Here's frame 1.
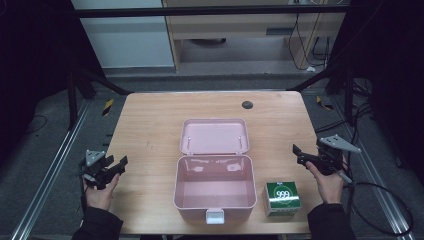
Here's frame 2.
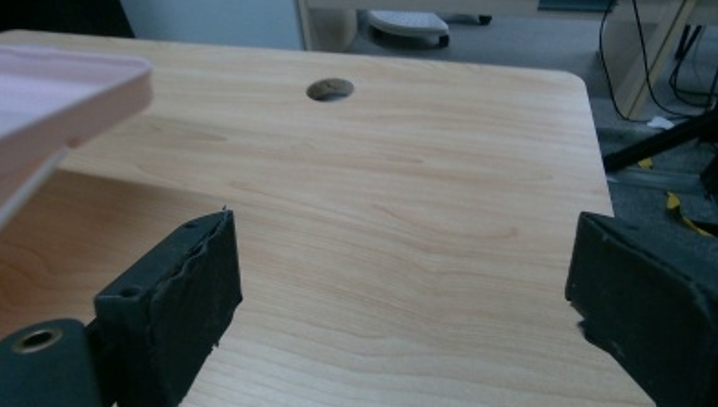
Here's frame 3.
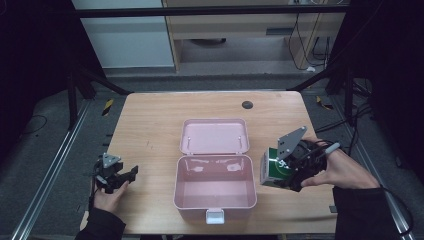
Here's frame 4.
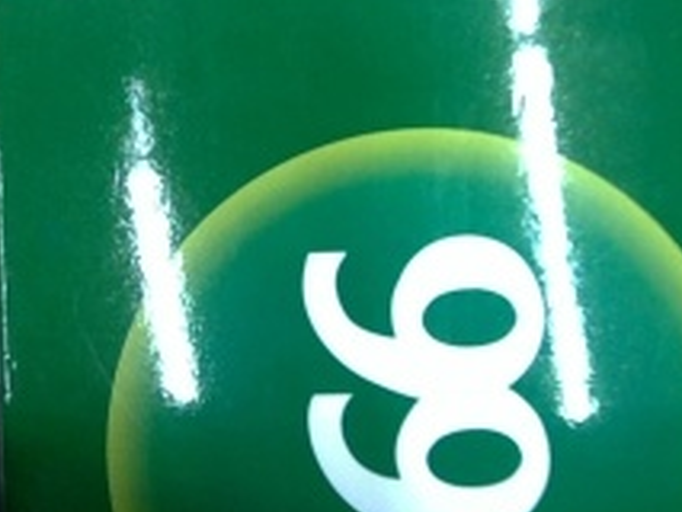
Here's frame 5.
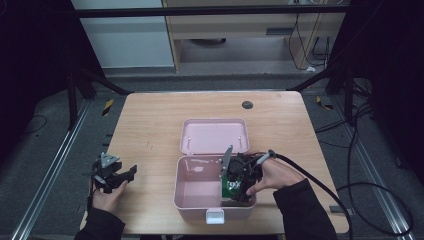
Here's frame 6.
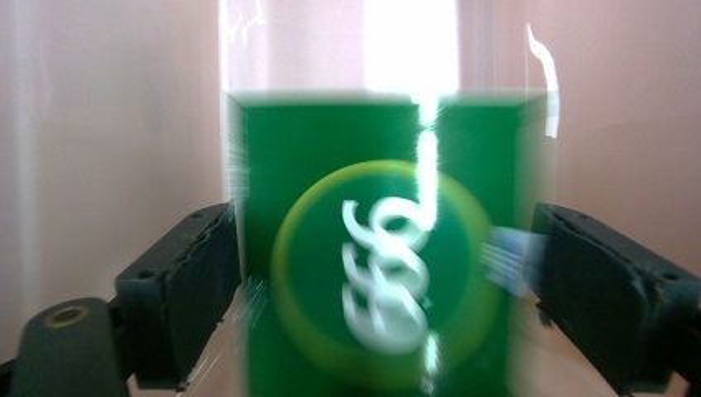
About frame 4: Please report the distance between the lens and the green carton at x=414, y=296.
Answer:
6.4cm
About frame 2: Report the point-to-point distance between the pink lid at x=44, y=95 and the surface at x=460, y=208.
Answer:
29.4cm
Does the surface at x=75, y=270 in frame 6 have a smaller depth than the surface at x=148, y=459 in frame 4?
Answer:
no
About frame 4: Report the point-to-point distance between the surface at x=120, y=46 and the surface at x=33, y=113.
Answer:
1.0cm
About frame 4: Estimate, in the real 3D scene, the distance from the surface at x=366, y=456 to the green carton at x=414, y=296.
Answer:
1.5cm
